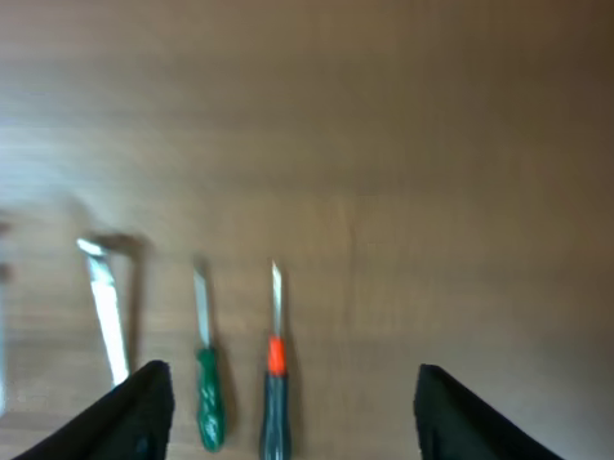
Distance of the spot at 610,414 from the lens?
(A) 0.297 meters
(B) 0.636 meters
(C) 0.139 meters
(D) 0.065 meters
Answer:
A
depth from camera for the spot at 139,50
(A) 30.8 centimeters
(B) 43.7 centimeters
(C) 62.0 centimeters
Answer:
A
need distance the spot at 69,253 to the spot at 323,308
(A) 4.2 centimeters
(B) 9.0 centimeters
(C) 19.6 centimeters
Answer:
C
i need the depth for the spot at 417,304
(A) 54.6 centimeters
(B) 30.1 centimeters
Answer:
B
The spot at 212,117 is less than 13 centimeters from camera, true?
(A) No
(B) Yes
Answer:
A
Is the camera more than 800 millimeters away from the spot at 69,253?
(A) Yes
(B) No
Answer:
B
